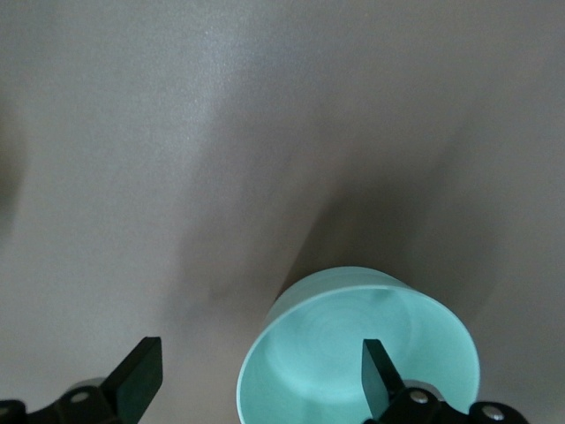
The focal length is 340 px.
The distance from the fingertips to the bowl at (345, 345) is 6.7 cm.
